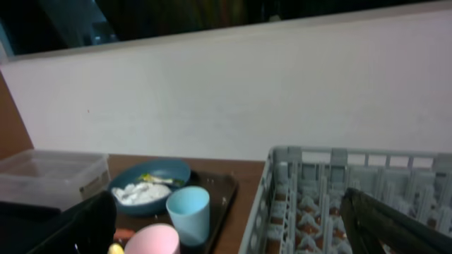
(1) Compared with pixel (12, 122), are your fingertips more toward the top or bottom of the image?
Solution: The fingertips are nearer the bottom of the image than pixel (12, 122).
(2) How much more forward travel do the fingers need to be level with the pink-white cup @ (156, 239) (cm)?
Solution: I'd say 17.6 centimeters.
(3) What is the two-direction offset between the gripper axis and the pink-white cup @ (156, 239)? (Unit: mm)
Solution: It's 106 millimeters left and 237 millimeters down in the gripper's frame.
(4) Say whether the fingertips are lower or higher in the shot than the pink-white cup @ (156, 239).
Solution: The fingertips are higher in the shot.
